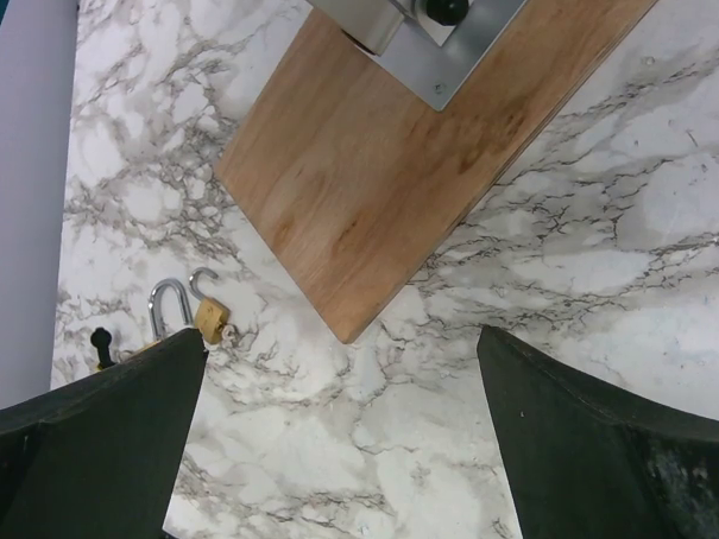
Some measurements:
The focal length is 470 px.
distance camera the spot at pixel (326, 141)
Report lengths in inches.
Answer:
14.7 in.
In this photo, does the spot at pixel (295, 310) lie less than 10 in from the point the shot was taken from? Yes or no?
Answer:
no
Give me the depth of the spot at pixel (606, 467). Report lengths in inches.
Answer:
The spot at pixel (606, 467) sits about 3.0 in away.
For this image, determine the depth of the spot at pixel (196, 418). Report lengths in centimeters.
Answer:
That's 46.1 cm.
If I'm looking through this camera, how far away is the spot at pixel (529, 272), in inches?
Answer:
11.5 in from the camera.
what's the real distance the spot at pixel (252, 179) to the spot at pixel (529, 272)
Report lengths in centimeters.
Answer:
The distance is about 25.1 cm.
